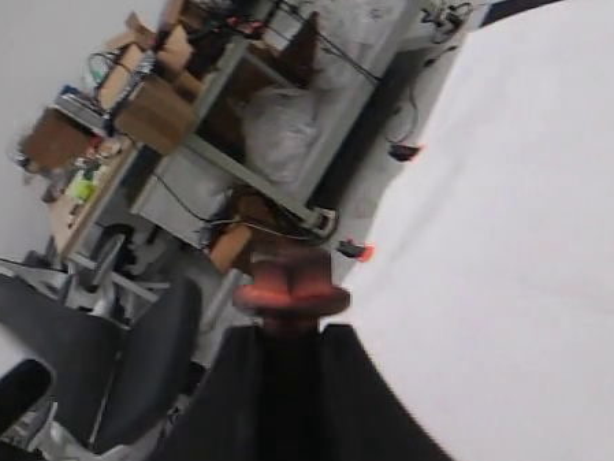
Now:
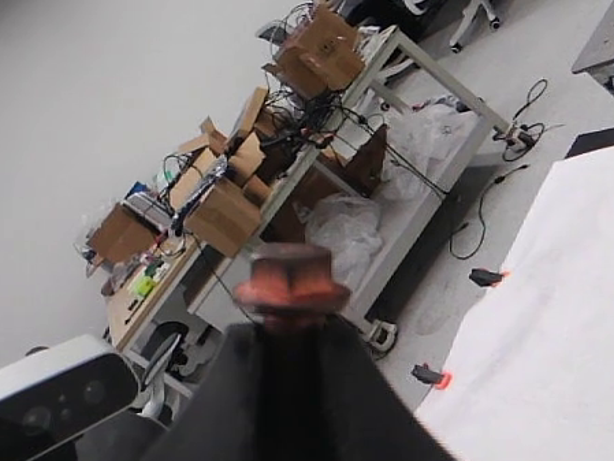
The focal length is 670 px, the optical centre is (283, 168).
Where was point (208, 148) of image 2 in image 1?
[134, 44]
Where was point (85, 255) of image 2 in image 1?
[20, 162]
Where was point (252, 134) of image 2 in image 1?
[178, 27]
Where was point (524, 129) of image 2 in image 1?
[451, 9]
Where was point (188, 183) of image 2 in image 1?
[116, 82]
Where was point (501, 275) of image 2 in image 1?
[417, 149]
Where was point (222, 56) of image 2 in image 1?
out of view
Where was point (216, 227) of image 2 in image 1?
[150, 126]
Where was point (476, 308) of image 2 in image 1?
[395, 183]
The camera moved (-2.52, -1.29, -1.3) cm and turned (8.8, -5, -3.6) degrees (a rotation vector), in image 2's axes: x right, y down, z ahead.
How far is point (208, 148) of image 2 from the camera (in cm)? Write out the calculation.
Same point in image 1: (134, 44)
Lens distortion: small
With the camera's turn undone = (134, 44) rotated by (-8.8, 5, 3.6) degrees = (201, 142)
Shift in x = 201 - 208 = -7 px, too small to triangulate
Depth by eye: about 302.1 cm
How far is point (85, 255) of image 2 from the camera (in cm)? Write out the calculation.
Same point in image 1: (20, 162)
Lens distortion: small
With the camera's turn undone = (20, 162) rotated by (-8.8, 5, 3.6) degrees = (81, 250)
Shift in y = 250 - 255 = -5 px, too small to triangulate
Depth by eye: about 356.3 cm
